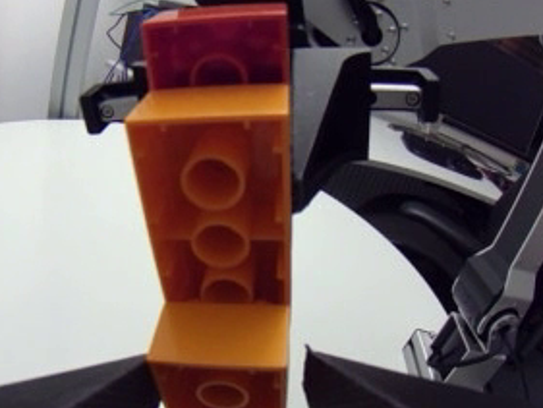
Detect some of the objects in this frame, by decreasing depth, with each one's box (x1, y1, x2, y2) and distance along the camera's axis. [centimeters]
1. black keyboard: [402, 131, 481, 178], 145.2 cm
2. black office chair: [325, 164, 516, 311], 96.3 cm

